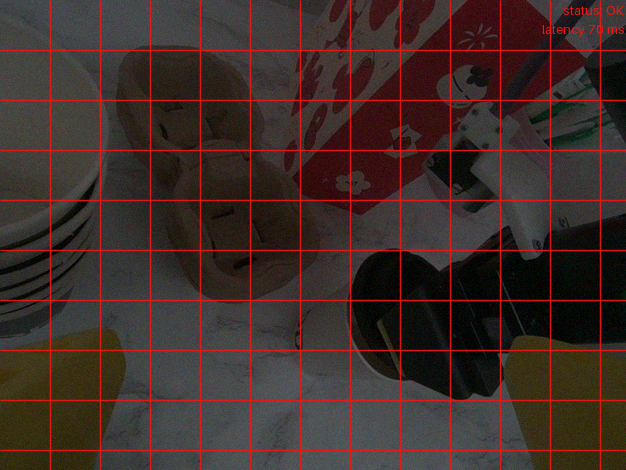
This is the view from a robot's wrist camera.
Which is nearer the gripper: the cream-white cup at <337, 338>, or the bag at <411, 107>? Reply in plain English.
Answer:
The cream-white cup is nearer.
